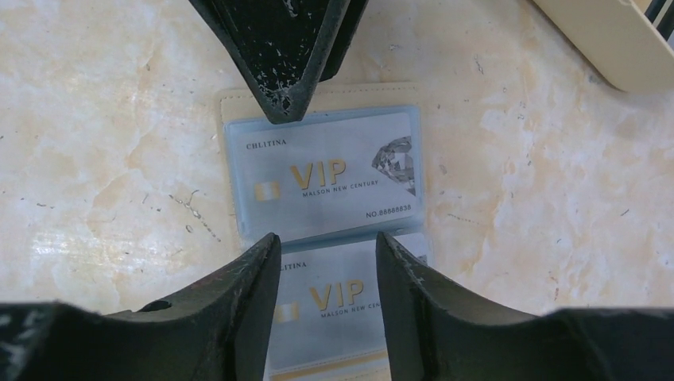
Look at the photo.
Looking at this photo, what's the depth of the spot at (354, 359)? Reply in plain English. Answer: Estimated at 17.0 cm.
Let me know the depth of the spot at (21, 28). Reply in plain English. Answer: I'd estimate 14.2 cm.
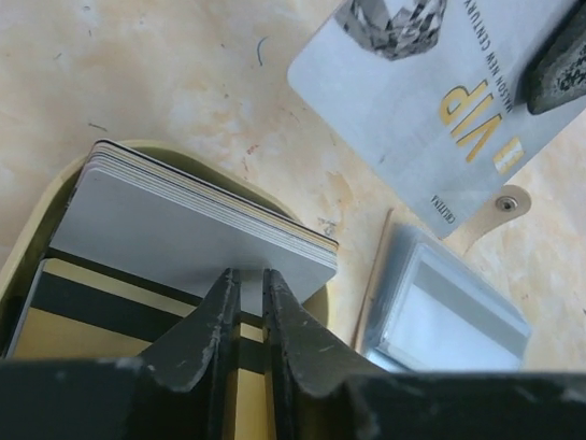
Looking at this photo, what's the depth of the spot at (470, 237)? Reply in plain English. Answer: Estimated at 29.1 cm.
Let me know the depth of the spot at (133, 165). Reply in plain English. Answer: I'd estimate 12.3 cm.
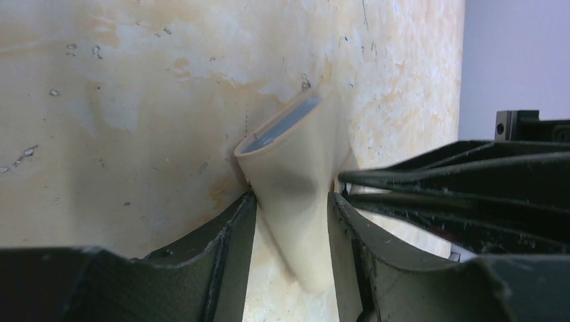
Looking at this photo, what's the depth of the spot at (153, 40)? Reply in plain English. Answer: Estimated at 11.1 cm.
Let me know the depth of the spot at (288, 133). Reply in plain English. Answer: I'd estimate 14.5 cm.
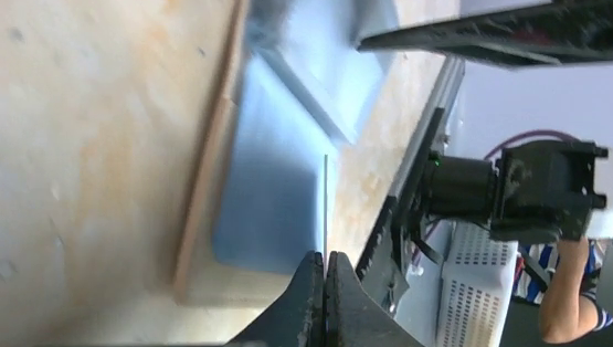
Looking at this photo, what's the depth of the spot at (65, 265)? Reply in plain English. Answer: Estimated at 9.7 cm.
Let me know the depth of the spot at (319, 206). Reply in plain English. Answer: I'd estimate 22.1 cm.
